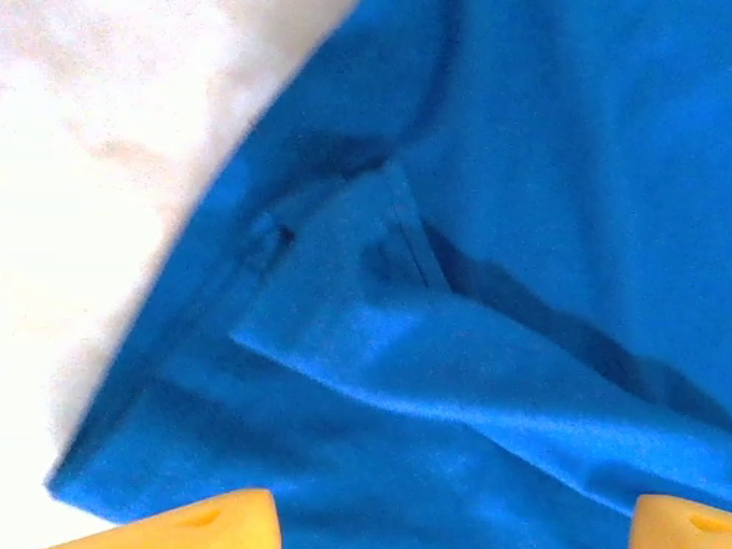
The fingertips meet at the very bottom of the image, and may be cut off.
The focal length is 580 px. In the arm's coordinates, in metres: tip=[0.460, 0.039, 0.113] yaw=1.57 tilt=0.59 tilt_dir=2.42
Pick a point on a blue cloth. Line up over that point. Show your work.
Blue cloth: at (569, 243)
Spot straight below the gripper: (332, 415)
Gap right in the picture ≈ 0.083 m
Gap up in the picture ≈ 0.056 m
Picture right, in the arm's axes = (cos(yaw), sin(yaw)) = (cos(1.57), sin(1.57)) = (0.001, 1.000)
Picture up, in the arm's axes = (-sin(yaw), cos(yaw)) = (-1.000, 0.001)
Move = gap right * picture right + gap up * picture up = 0.083 * (0.001, 1.000) + 0.056 * (-1.000, 0.001) = (-0.056, 0.083) m
New position = tip + move = (0.460, 0.039) + (-0.056, 0.083) = (0.404, 0.122) m
Length of the move = sqrt((-0.056)^2 + 0.083^2) = 0.100 m
Already lined up (within 0.02 m)? 0.100 >= 0.02, so no
